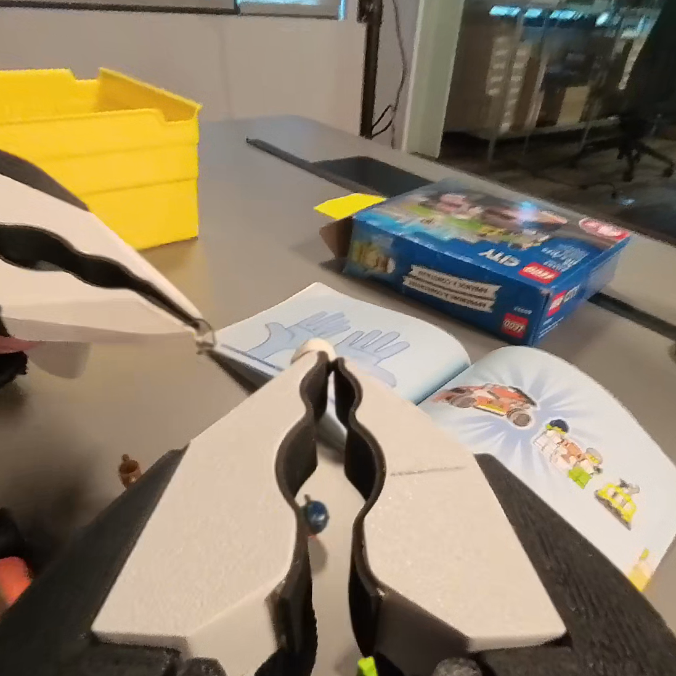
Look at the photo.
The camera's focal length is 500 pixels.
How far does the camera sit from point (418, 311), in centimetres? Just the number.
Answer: 35.8
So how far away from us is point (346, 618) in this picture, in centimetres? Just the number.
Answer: 16.5
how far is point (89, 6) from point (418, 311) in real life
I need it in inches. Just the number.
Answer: 116.6
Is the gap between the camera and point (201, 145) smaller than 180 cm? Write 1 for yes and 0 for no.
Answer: 1
